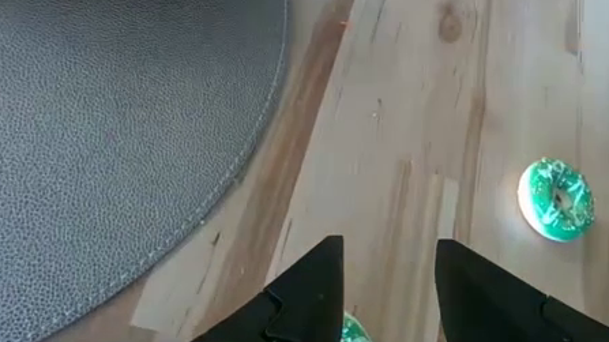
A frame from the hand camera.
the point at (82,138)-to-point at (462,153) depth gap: 6.0 cm
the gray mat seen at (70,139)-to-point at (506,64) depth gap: 10.2 cm
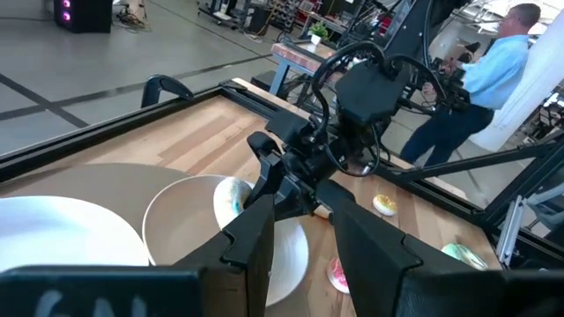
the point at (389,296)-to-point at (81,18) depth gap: 307.7 cm
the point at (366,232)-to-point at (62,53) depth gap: 257.0 cm
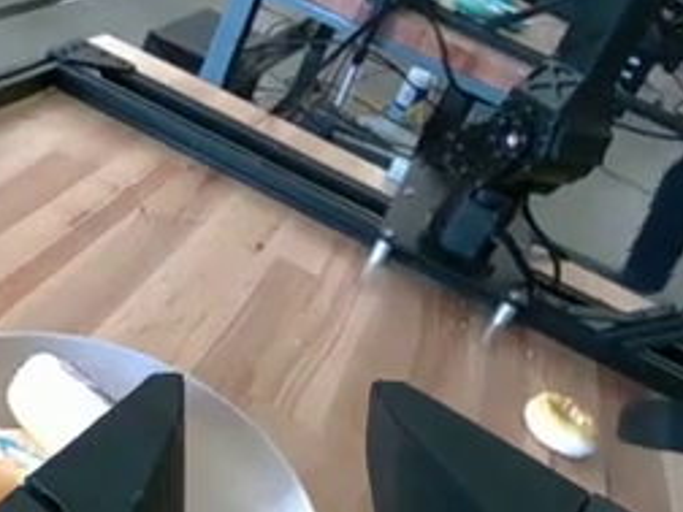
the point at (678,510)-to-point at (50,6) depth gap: 322.7 cm
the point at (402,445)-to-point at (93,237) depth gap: 47.6 cm
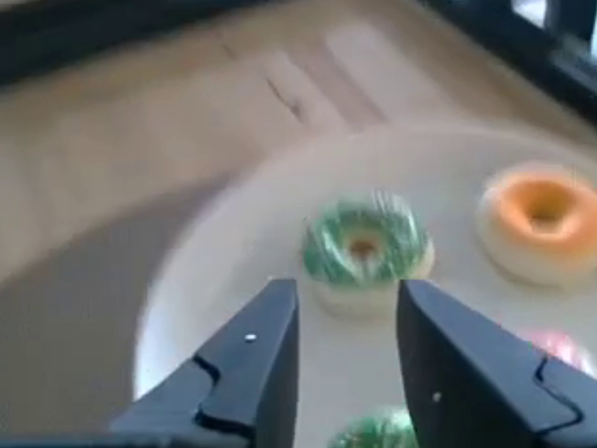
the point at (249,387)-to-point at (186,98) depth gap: 27.4 cm
